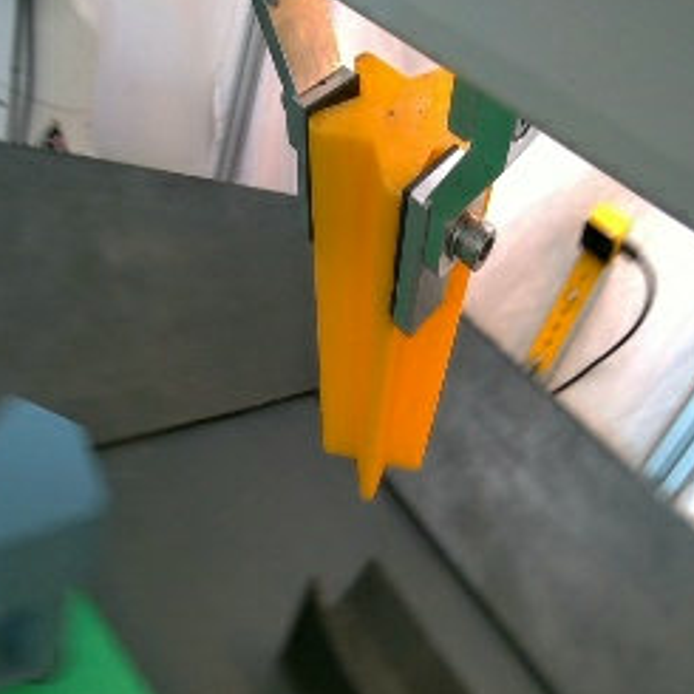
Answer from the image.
Under 200 millimetres from the camera, the surface at column 383, row 145? yes
What's the camera's distance to the surface at column 228, row 372? 517 millimetres
Which object lies further away from the lens, the surface at column 202, row 661 or the surface at column 143, row 429? the surface at column 143, row 429
Estimate the distance between the camera and the surface at column 296, row 451. 532 millimetres
Which of the surface at column 533, row 264 and the surface at column 604, row 267 is the camera farther from? the surface at column 533, row 264
How long would a straight line from the surface at column 383, row 145 to the surface at column 296, row 451 be? 435 millimetres
